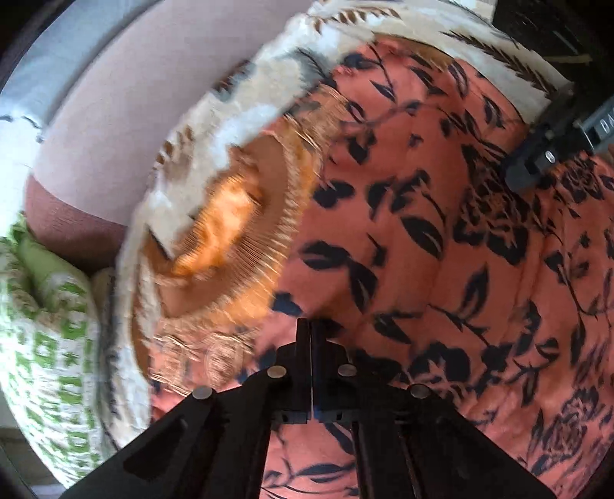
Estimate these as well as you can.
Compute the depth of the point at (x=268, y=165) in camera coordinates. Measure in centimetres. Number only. 16.6
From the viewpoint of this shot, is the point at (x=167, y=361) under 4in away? No.
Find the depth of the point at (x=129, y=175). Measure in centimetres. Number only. 26.4
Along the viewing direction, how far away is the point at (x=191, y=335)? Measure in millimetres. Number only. 163
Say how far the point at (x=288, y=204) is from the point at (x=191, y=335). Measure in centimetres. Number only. 12.3
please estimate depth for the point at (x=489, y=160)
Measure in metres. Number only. 0.104
